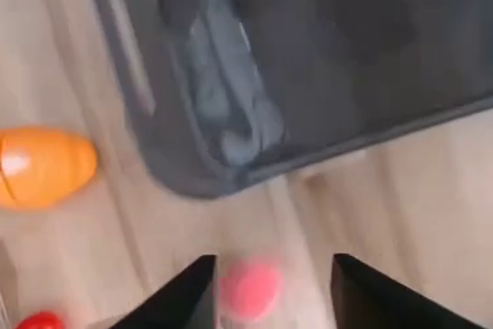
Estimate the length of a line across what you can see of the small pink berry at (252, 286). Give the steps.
Actual span ≈ 3.0 cm
Endpoints: (252, 264), (252, 320)
Span in pixels = 320 − 264 = 56 px
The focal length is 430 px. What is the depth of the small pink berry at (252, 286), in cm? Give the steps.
Depth = focal length × actual span ÷ span in pixels = 430 × 3.0 ÷ 56 = 23.0 cm
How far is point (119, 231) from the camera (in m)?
0.24
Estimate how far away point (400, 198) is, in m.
0.23
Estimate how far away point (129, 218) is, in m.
0.24
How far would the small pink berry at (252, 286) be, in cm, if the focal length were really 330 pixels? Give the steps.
Depth = focal length × actual span ÷ span in pixels = 330 × 3.0 ÷ 56 = 17.7 cm
